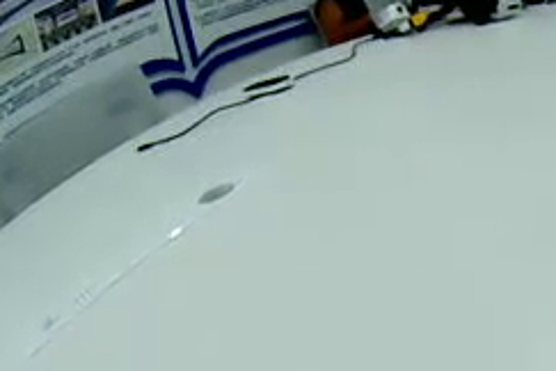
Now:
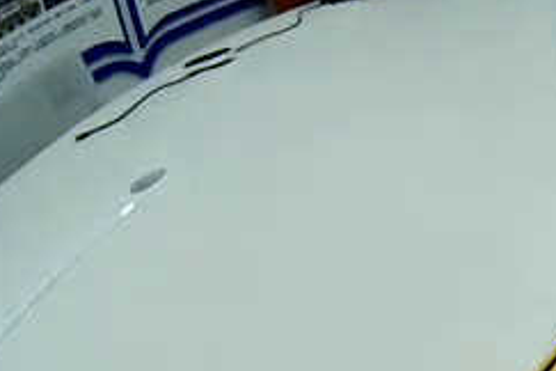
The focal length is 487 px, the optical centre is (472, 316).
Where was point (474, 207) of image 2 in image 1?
[519, 232]
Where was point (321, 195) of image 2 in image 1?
[384, 215]
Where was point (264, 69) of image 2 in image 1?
[330, 94]
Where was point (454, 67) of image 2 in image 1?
[502, 108]
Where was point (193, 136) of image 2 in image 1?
[259, 155]
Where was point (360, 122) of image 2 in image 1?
[418, 154]
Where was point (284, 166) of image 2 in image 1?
[350, 188]
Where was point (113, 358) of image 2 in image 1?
[191, 339]
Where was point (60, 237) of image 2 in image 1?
[130, 235]
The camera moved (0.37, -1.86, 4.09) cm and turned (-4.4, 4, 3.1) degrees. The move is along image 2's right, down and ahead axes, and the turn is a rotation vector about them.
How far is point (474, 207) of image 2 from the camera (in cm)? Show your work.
Match in image 1: (519, 232)
Lens distortion: small
Without the rotation = (519, 232) rotated by (4.4, -4, -3.1) degrees = (480, 192)
Parallax in y = 192 - 207 = -15 px
Pixels from centre = 192 - 316 = -124 px
Depth = (focal length · move down - pixels from centre · move ahead) / parallax = (487 · (-1.86) - (-124) · 4.09) / (-15) = (-905.82 - (-507.16)) / (-15) = -398.66 / (-15) = 26.6 cm
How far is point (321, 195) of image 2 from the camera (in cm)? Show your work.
Match in image 1: (384, 215)
Lens distortion: too large to triangulate
Depth by eye ≈ 29.0 cm
